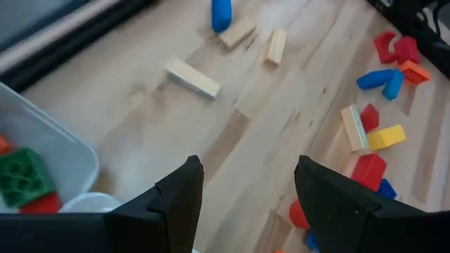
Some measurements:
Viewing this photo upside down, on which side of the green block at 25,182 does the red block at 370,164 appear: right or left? Left
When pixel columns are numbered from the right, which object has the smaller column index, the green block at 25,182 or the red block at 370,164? The red block
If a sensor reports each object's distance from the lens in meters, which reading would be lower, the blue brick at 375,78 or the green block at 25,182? The green block
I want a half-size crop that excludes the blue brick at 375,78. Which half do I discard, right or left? Right
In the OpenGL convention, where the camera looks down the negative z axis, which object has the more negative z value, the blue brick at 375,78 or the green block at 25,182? The blue brick
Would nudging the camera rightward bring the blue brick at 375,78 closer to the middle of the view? Yes
